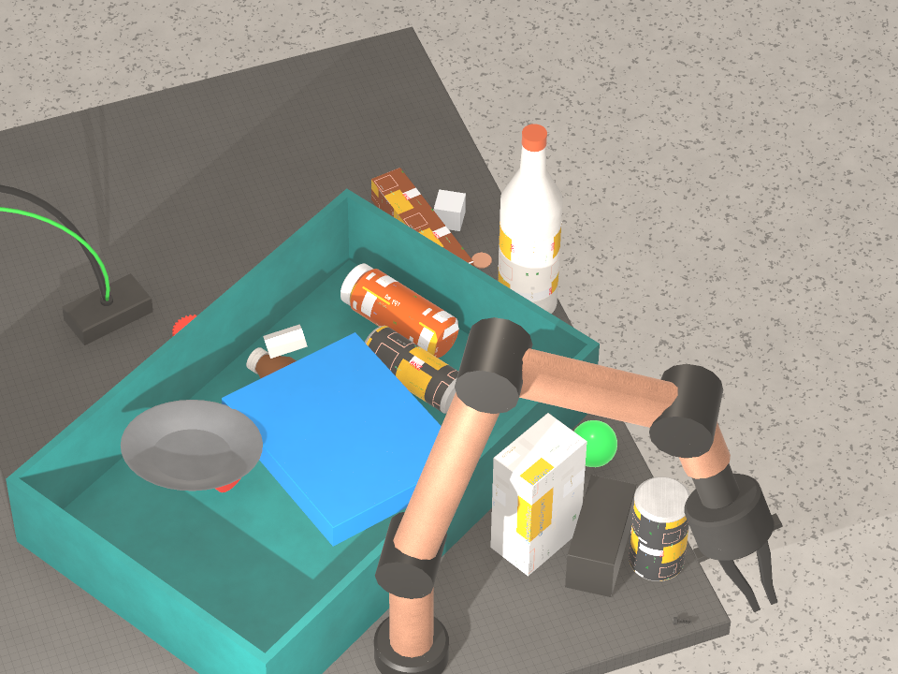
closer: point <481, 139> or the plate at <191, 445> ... The plate at <191, 445>.
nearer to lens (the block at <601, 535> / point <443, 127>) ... The block at <601, 535>.
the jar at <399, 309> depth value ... 3.5 meters.
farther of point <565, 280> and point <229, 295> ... Point <565, 280>.
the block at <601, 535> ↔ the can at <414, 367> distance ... 0.3 meters.
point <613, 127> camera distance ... 5.1 meters.
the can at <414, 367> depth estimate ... 3.5 meters.
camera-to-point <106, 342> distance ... 3.6 meters.
